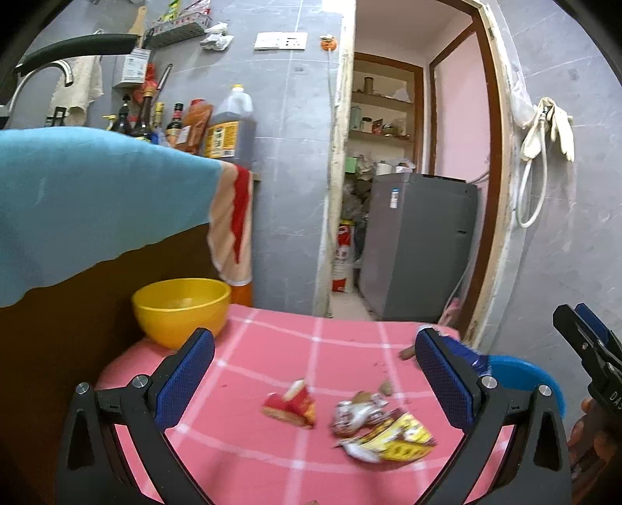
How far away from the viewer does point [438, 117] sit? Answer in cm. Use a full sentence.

In camera coordinates, point [438, 117] has a depth of 145.9 cm.

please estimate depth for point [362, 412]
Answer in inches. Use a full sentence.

From where the picture was taken, point [362, 412] is about 7.1 in away.

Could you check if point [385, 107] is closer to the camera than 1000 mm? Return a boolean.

False

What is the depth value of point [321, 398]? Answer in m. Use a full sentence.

From where the picture was taken, point [321, 398] is about 0.229 m away.

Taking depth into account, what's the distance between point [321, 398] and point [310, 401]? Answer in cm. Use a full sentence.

The real-world distance between point [321, 398] and point [310, 401] is approximately 4.4 cm.

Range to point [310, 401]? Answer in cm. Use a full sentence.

Looking through the camera, point [310, 401] is about 19.1 cm away.

